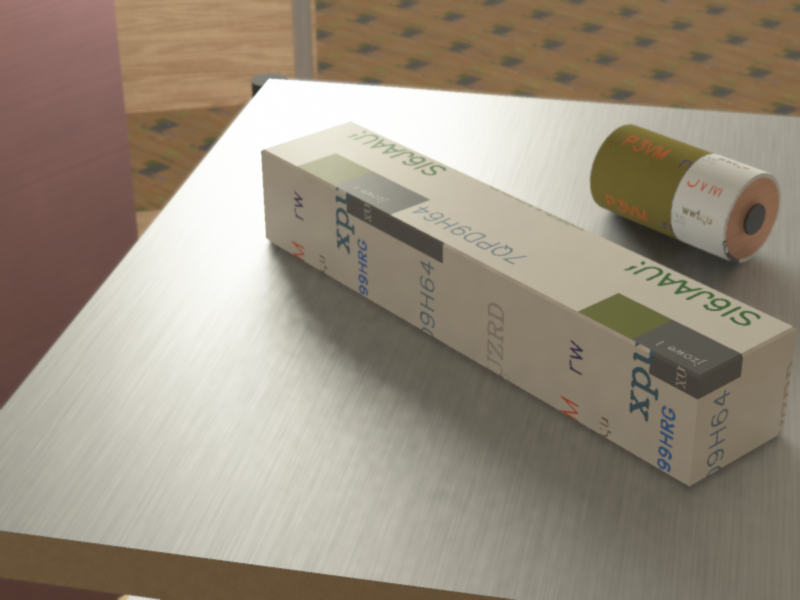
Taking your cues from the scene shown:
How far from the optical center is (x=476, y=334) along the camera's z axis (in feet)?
1.575

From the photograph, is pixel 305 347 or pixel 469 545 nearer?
pixel 469 545

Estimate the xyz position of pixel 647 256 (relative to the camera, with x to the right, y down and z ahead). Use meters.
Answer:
(0.088, -0.015, 0.548)

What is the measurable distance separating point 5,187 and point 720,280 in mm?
781

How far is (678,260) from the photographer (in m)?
0.545

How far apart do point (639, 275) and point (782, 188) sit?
16.1 centimetres

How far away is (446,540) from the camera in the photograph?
1.336ft

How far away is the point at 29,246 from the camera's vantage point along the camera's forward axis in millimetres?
1225

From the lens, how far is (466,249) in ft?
1.557

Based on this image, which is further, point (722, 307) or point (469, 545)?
point (722, 307)

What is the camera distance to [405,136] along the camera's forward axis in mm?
645

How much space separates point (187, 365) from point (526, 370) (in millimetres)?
107

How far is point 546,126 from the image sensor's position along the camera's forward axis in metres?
0.653

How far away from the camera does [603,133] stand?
0.645 meters

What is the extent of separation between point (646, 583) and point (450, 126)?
11.92 inches

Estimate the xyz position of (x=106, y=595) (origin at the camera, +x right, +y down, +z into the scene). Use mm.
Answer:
(-270, 272, 1423)

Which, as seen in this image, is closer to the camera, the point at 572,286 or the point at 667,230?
the point at 572,286
